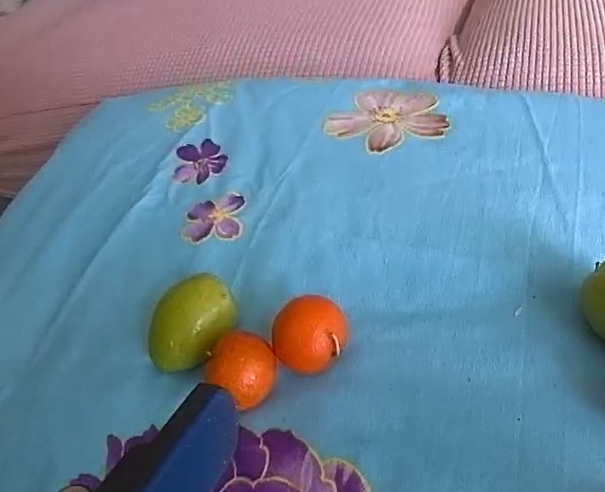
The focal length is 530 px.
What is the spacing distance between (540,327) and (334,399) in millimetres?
102

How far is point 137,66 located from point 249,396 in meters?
0.474

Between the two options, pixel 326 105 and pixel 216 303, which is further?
pixel 326 105

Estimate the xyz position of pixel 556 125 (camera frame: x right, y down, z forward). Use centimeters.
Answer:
(17.3, -8.5, 32.4)

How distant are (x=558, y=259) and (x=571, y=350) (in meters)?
0.057

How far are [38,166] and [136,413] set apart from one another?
549 mm

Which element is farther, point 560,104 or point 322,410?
point 560,104

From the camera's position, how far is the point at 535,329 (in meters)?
0.225

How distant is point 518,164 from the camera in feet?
1.004

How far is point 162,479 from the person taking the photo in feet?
0.275

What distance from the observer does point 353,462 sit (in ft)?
0.660

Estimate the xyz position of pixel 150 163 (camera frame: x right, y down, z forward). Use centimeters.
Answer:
(-11.7, -6.0, 38.0)

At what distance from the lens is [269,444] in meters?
0.215

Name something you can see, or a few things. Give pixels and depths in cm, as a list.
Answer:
- green fruit (189,320): 24.5 cm
- table (441,188): 30.4 cm

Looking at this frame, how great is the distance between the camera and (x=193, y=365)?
0.809 feet

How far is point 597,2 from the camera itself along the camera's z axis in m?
0.470

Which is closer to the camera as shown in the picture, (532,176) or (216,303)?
(216,303)

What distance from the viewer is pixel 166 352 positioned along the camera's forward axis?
244mm
